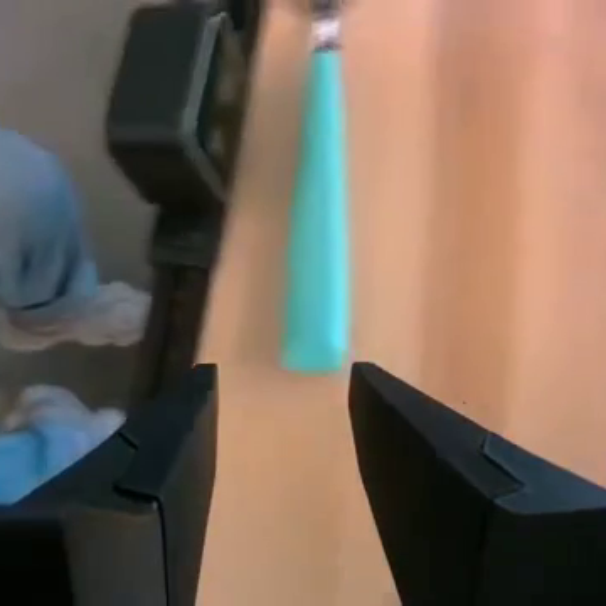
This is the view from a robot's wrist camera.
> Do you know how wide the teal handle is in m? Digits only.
0.017
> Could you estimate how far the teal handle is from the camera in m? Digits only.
0.161
